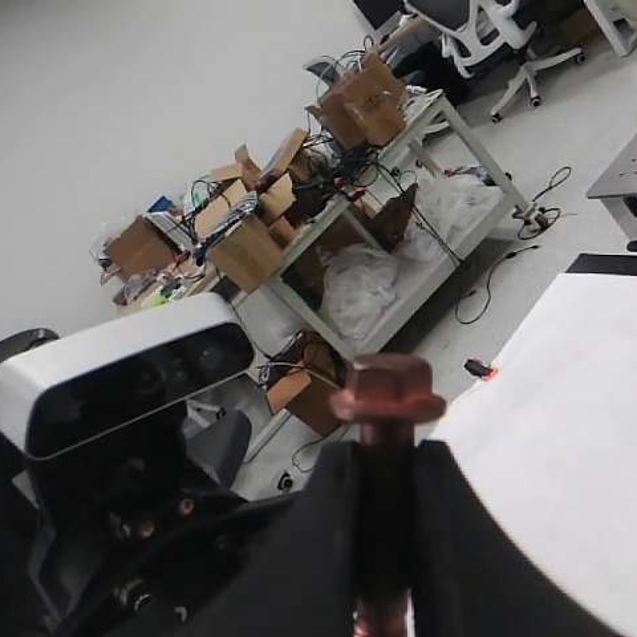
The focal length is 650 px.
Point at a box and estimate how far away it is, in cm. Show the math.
Position in the image: (138, 251)
Edges: (122, 232), (154, 268)
Span in pixels = sqrt((154 - 122)^2 + (268 - 232)^2) = 48 px
Real span ≈ 23.1 cm
Depth = focal length * real span / span in pixels = 650 * 23.1 / 48 = 312.8 cm
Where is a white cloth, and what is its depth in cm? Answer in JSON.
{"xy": [631, 441], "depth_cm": 57.7}
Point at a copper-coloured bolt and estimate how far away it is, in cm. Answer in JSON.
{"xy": [389, 397], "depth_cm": 10.5}
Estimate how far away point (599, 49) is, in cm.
385.5
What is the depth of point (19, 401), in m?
0.159
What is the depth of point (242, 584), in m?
0.076
